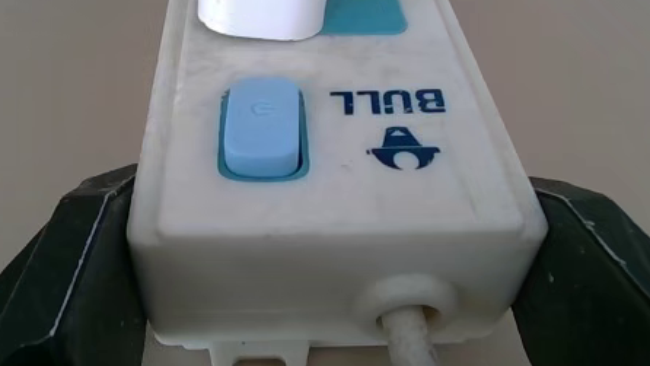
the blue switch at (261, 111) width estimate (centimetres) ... 1
